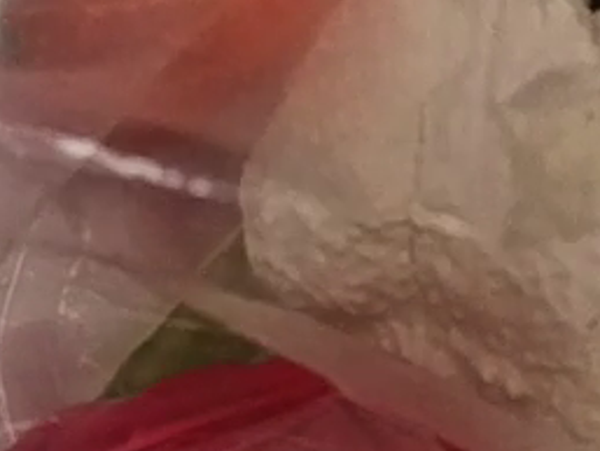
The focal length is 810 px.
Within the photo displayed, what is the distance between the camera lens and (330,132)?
0.282ft

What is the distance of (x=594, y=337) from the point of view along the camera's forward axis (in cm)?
7.8

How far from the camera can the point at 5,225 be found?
0.11 metres

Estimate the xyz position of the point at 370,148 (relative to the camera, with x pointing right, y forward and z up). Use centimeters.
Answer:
(0.7, 8.5, 0.8)

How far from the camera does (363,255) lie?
0.286 ft

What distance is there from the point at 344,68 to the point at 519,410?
0.04 meters

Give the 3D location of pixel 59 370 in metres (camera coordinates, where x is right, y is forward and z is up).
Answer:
(-0.034, 0.111, -0.021)

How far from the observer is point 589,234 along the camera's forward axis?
77 mm

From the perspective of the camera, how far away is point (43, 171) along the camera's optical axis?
0.378ft

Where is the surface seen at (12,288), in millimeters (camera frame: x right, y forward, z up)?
(-42, 112, -9)

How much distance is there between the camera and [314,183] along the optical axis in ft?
0.29

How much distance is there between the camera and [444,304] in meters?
0.09

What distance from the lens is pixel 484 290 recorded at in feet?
0.27
